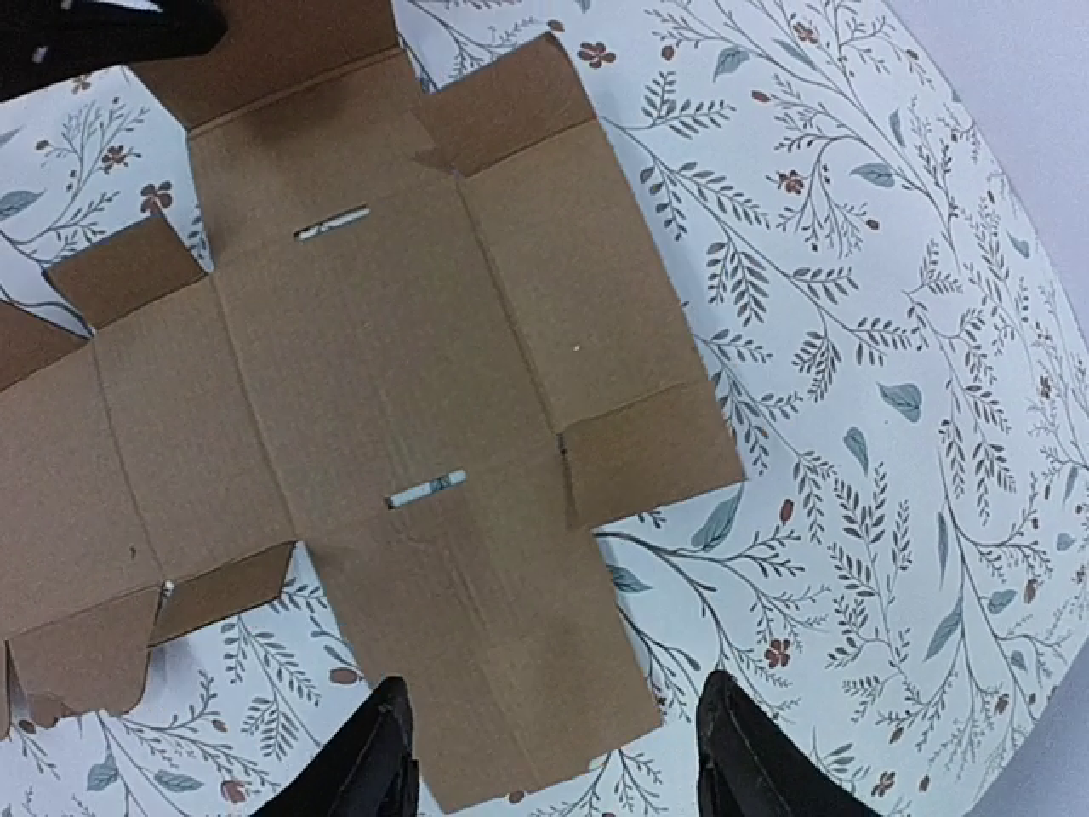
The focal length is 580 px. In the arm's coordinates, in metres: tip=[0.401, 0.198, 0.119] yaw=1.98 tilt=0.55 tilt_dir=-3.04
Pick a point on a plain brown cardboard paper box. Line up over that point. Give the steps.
Plain brown cardboard paper box: at (489, 331)
Where the gripper would land: (495, 577)
Gap right in the image: about -0.001 m
Gap up in the image: about 0.091 m
Image right, in the arm's axes = (cos(yaw), sin(yaw)) = (cos(1.98), sin(1.98)) = (-0.398, 0.917)
Image up, in the arm's axes = (-sin(yaw), cos(yaw)) = (-0.917, -0.398)
Move = gap right * image right + gap up * image up = -0.001 * (-0.398, 0.917) + 0.091 * (-0.917, -0.398) = (-0.083, -0.037) m
Goal = tip + move = (0.401, 0.198) + (-0.083, -0.037) = (0.318, 0.161) m
Distance to move = sqrt((-0.083)^2 + (-0.037)^2) = 0.091 m
Lined up already (within 0.02 m)? 0.091 >= 0.02, so no
